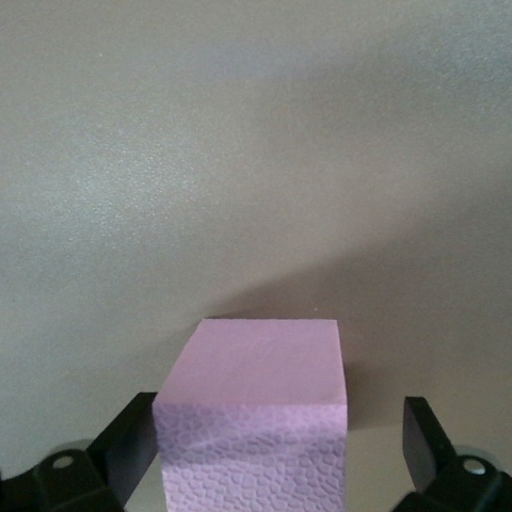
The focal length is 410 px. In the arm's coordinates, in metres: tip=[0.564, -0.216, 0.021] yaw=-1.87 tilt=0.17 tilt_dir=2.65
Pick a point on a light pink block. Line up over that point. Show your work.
Light pink block: at (252, 411)
Where the gripper would land: (282, 416)
Offset right in the image ≈ -0.005 m
Offset up in the image ≈ 0.026 m
Image right, in the arm's axes = (cos(yaw), sin(yaw)) = (cos(-1.87), sin(-1.87)) = (-0.295, -0.956)
Image up, in the arm's axes = (-sin(yaw), cos(yaw)) = (0.956, -0.295)
Move = offset right × image right + offset up × image up = -0.005 × (-0.295, -0.956) + 0.026 × (0.956, -0.295) = (0.026, -0.003) m
New position = tip + move = (0.564, -0.216) + (0.026, -0.003) = (0.590, -0.219) m
Distance to move = √(0.026² + (-0.003)²) = 0.026 m
Lined up to begin with (within 0.02 m)? 0.026 ≥ 0.02, so no
